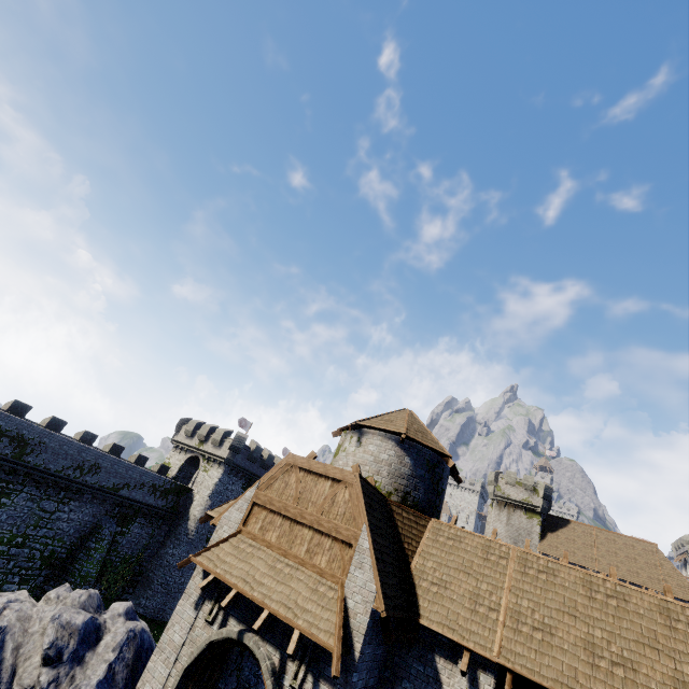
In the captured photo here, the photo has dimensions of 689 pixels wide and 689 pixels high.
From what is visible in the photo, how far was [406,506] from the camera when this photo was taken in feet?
46.5

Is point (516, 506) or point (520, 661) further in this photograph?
point (516, 506)

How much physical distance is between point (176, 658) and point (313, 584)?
16.2 ft

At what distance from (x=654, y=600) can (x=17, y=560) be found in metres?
37.4

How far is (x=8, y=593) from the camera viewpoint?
455 inches

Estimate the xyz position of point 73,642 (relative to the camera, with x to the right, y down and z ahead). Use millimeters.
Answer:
(-8185, 8998, 10414)

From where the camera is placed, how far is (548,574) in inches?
445

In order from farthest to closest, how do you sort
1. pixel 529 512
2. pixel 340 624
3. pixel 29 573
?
1. pixel 529 512
2. pixel 29 573
3. pixel 340 624

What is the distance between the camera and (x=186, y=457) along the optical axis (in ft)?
131

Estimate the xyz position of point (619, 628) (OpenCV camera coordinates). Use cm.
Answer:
(774, 798, 970)

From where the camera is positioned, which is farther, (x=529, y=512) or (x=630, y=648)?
(x=529, y=512)

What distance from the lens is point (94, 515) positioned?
29359 millimetres

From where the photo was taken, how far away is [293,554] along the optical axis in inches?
425

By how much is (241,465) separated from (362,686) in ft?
104

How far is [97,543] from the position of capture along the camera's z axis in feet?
94.3

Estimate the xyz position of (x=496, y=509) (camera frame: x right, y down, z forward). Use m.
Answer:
(21.25, 23.05, 48.06)

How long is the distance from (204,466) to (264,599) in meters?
32.0

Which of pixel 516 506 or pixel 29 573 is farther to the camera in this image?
pixel 516 506

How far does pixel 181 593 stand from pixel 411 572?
102 ft

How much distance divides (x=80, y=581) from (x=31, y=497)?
7.80 m

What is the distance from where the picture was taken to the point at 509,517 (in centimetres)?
4694

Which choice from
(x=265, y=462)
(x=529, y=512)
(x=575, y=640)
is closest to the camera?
(x=575, y=640)

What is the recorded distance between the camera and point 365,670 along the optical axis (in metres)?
9.01
